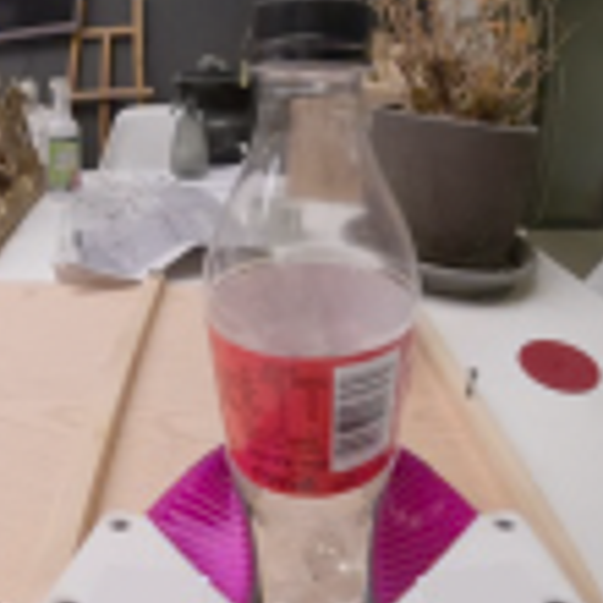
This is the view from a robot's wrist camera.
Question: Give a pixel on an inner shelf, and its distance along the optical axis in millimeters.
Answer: can't see any inner shelf

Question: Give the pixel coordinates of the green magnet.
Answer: green magnet not found

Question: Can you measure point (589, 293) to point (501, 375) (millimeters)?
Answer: 274 millimeters

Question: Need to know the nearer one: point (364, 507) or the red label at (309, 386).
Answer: the red label at (309, 386)

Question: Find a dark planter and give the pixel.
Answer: (457, 178)

